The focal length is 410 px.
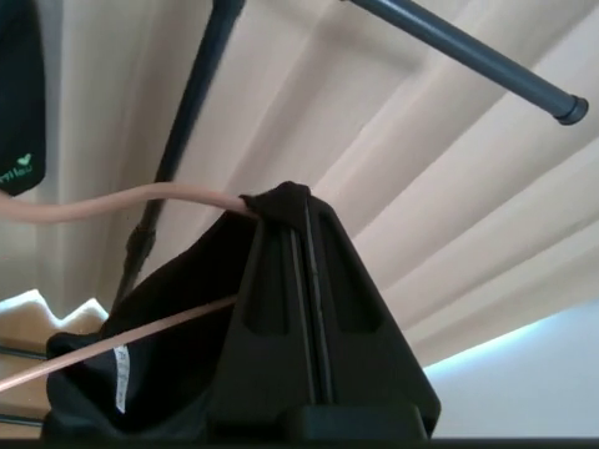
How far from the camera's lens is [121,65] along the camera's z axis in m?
0.535

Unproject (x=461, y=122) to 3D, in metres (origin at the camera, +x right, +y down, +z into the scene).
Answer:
(0.231, -0.147, 0.600)

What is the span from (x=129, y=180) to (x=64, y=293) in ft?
1.871

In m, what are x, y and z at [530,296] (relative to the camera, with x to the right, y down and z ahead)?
(0.535, 0.167, 0.979)

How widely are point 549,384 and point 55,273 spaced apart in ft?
4.055

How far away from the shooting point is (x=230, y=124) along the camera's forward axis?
62.9cm

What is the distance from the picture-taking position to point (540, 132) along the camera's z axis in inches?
23.91

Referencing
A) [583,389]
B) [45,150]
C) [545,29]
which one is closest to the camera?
[545,29]

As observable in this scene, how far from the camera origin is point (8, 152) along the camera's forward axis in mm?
587

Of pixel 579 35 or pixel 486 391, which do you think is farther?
pixel 486 391

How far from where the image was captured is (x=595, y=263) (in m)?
0.856

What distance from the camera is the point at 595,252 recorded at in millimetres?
828

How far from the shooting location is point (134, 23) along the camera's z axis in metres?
0.486

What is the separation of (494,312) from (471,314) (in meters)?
0.055

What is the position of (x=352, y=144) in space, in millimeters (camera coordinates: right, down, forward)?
(81, -127, 644)

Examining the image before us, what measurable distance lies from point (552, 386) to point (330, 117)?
0.799 metres

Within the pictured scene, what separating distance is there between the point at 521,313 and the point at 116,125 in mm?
1014

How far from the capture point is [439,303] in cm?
103.5

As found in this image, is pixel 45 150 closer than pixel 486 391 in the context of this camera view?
Yes

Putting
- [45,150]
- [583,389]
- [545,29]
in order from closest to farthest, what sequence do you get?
[545,29] → [45,150] → [583,389]

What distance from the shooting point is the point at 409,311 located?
107.8 cm

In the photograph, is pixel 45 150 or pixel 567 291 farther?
pixel 567 291

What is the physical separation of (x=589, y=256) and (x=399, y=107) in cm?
54.6
